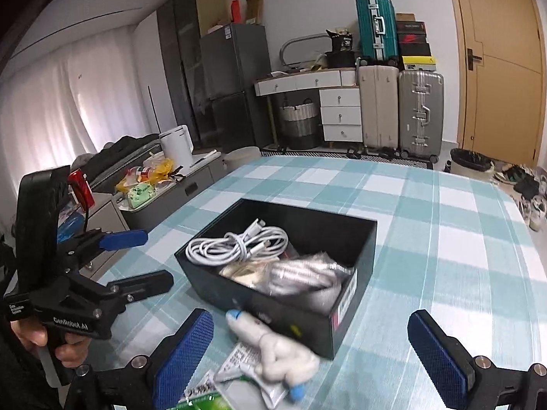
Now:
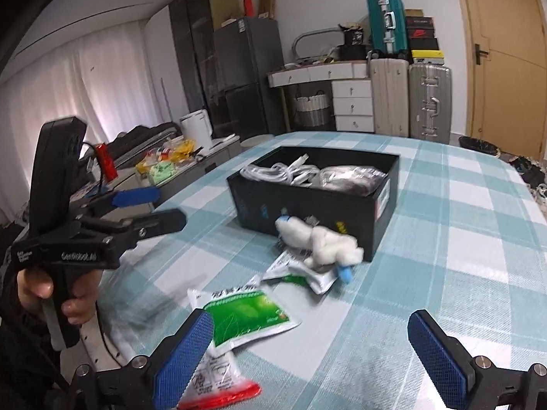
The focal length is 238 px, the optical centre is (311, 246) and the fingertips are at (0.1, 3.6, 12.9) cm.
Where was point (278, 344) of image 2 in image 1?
out of view
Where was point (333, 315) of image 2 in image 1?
out of view
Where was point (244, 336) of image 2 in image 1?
out of view
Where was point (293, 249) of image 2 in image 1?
[246, 345]
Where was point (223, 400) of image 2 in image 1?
out of view
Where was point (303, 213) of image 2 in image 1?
[254, 308]
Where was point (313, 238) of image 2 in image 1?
[261, 349]
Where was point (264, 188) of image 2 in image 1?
[210, 275]
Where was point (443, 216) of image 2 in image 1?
[427, 286]
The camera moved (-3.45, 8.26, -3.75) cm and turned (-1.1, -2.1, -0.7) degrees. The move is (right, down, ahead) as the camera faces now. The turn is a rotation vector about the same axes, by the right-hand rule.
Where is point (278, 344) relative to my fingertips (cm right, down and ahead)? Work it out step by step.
In image 1: out of view, so can't triangulate
Depth: about 17.7 cm
Right of the camera: about -2.6 cm
Down from the camera: about 7.8 cm
Offset = (right, down, depth) - fingertips = (-2.6, 7.8, 17.7) - (0.1, 3.6, 12.9) = (-2.7, 4.2, 4.8) cm
Between the fingers? no
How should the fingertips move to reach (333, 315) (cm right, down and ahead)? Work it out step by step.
In image 1: out of view, so can't triangulate
Depth: about 19.3 cm
Right of the camera: about 1.9 cm
Down from the camera: about 5.8 cm
Offset = (right, down, depth) - fingertips = (1.9, 5.8, 19.3) - (0.1, 3.6, 12.9) = (1.8, 2.2, 6.4) cm
Between the fingers? no
